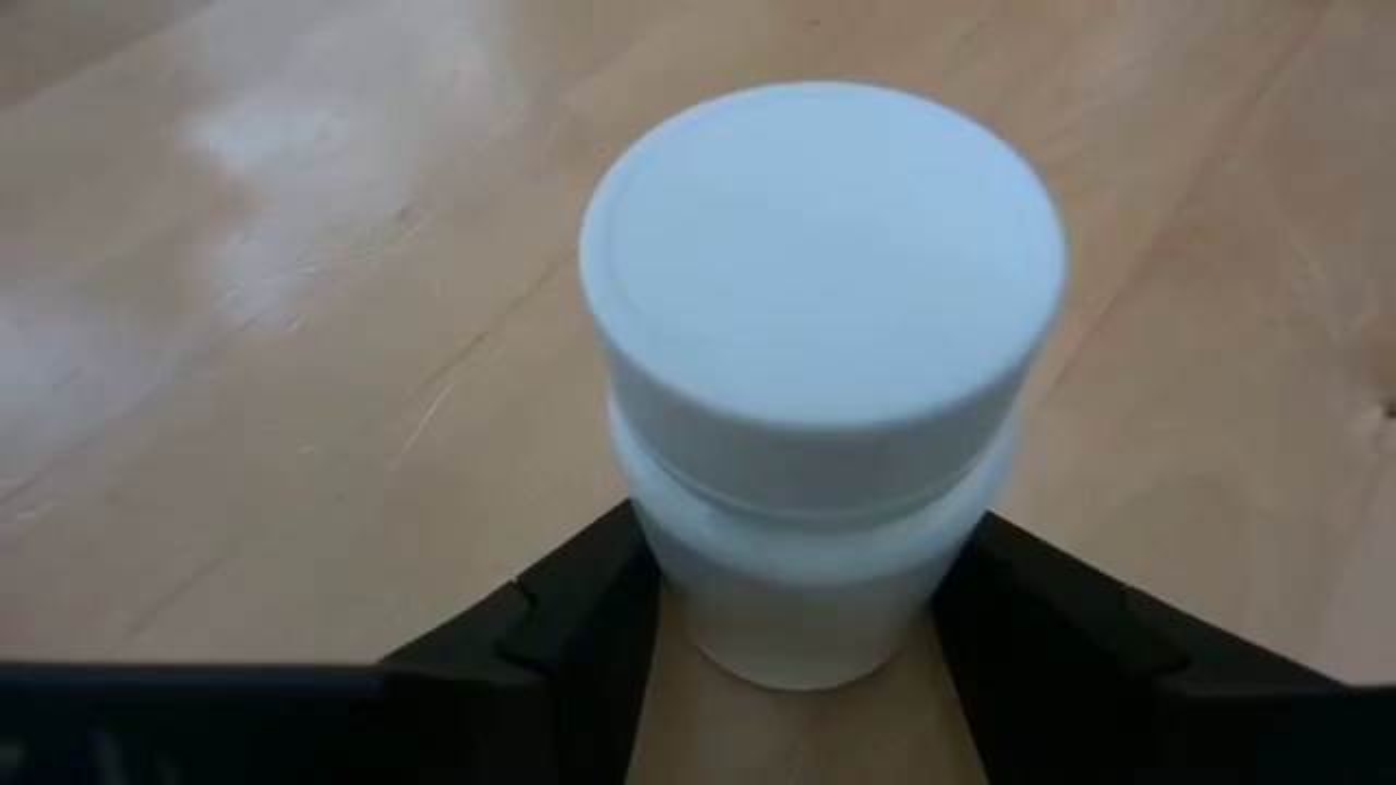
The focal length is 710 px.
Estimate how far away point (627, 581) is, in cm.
7.9
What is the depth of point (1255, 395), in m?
0.135
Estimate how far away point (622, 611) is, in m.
0.078
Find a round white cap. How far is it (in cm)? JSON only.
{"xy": [825, 249], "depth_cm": 6.0}
